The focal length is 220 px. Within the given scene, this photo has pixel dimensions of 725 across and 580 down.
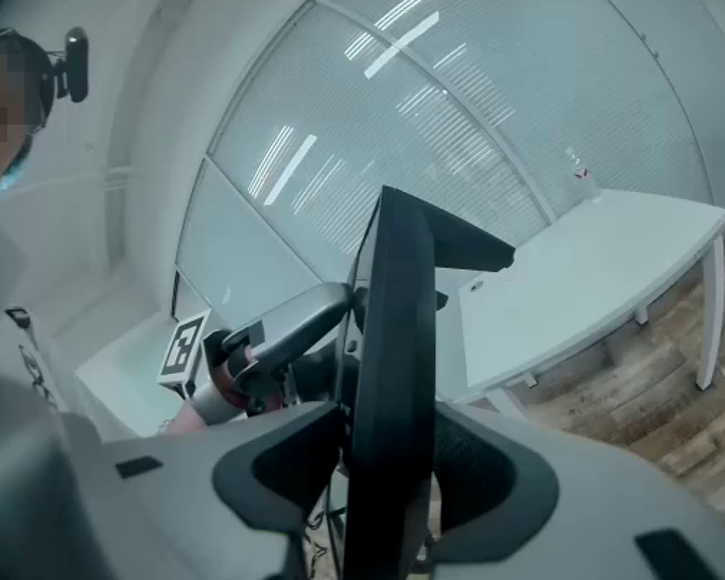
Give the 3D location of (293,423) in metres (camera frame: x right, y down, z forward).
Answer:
(-0.029, 0.052, 0.076)

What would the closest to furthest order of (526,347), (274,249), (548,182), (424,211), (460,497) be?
(460,497), (424,211), (526,347), (548,182), (274,249)

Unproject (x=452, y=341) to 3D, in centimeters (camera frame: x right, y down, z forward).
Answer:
(47.9, 27.8, 107.8)

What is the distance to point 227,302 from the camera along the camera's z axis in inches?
61.08

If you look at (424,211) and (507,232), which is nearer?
(424,211)

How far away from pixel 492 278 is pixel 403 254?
2.951ft

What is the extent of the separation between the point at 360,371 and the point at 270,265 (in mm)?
1326

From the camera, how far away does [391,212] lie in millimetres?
123

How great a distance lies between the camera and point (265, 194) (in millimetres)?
1124

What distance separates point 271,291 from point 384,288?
1.380 meters

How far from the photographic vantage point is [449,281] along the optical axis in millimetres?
973

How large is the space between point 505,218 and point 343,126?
83.3cm

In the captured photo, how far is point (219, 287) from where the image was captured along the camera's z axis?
1.515m

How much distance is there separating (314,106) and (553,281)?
4.054ft

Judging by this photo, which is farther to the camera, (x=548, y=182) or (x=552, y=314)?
(x=548, y=182)

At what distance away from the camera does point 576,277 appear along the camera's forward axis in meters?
0.450

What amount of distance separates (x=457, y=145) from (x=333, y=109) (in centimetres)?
58.6

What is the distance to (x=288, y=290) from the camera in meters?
1.303

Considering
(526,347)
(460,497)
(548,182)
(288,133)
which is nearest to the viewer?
(460,497)

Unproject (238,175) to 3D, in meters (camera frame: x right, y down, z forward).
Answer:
(-0.737, -0.670, 1.135)

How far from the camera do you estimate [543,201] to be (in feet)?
2.262

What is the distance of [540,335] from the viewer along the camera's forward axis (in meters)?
0.431

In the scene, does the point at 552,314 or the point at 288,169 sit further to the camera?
the point at 288,169
